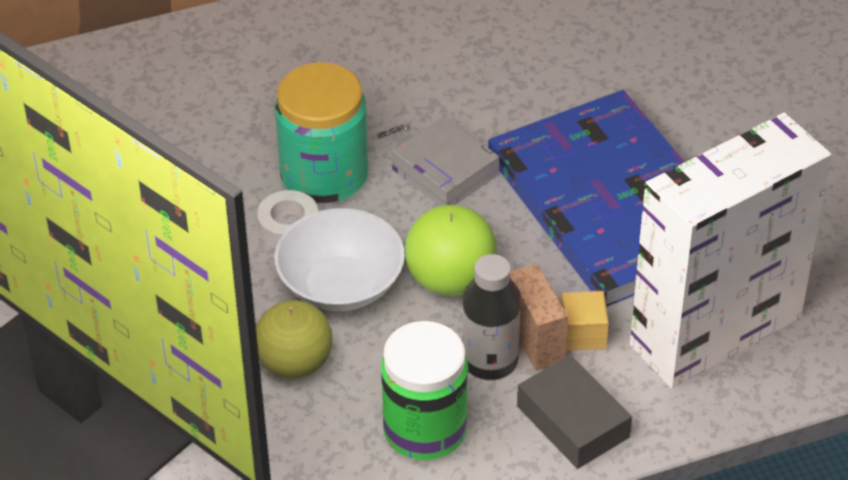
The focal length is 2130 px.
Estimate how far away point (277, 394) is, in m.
1.869
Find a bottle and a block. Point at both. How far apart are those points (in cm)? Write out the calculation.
Bottle: pixel (491, 320), depth ≈ 181.9 cm
Block: pixel (585, 320), depth ≈ 187.5 cm
Gap across the image ≈ 8.5 cm
Depth gap = 187.5 - 181.9 = 5.6 cm
Distance = √(gap across the image² + depth gap²) = √(8.5² + 5.6²) = 10.2 cm
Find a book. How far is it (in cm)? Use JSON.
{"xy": [589, 184], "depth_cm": 201.0}
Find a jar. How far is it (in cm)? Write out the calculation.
Location: (424, 391)
Opposite edges: (424, 322), (424, 459)
Span in pixels = 459 - 322 = 137 px
Real span ≈ 12.0 cm
Depth = focal length · real span / span in pixels = 2130 · 12.0 / 137 = 186.6 cm
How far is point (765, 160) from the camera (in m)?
1.767
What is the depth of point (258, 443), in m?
1.587
